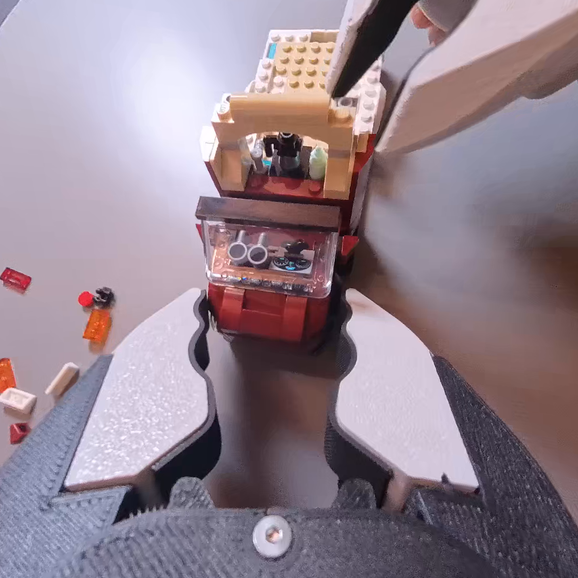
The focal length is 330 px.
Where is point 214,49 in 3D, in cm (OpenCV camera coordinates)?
(-5.0, -15.7, 22.7)

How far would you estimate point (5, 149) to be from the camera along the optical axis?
21.4cm

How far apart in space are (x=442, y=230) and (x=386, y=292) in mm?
43

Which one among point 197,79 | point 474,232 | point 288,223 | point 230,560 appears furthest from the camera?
point 197,79

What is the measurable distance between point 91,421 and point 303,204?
10.1cm

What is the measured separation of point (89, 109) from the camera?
0.720 ft

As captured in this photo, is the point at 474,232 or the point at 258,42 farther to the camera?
the point at 258,42

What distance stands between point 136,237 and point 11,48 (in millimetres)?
203

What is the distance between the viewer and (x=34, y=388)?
156 millimetres

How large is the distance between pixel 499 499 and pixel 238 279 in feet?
0.32

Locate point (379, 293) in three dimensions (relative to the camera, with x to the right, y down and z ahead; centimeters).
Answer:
(4.3, 0.3, 16.0)

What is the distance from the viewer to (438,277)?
160 millimetres

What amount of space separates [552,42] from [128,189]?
0.19m

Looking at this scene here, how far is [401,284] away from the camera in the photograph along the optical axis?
16.0 centimetres

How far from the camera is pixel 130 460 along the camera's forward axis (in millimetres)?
60

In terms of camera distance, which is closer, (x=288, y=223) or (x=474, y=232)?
(x=288, y=223)

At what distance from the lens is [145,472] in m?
0.06

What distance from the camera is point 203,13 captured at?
0.24 m

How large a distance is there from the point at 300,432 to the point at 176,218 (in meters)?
0.13

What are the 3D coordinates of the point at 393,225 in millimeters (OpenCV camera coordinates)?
(53, -31, 171)

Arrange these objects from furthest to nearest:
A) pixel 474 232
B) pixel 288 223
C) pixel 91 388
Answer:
pixel 474 232
pixel 288 223
pixel 91 388

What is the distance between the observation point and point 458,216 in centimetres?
17.0
